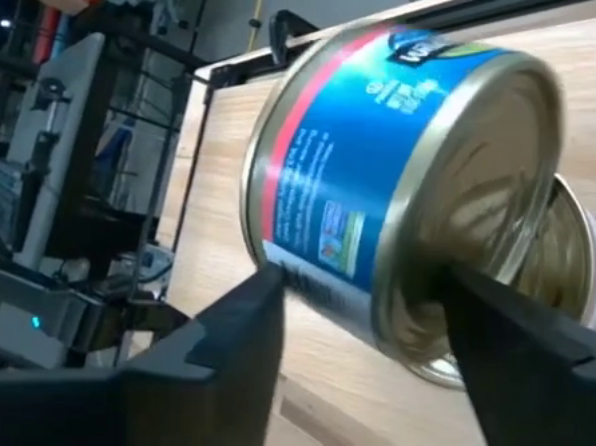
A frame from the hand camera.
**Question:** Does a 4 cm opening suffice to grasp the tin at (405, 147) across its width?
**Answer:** no

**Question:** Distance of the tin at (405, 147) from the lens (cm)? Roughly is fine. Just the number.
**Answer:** 9

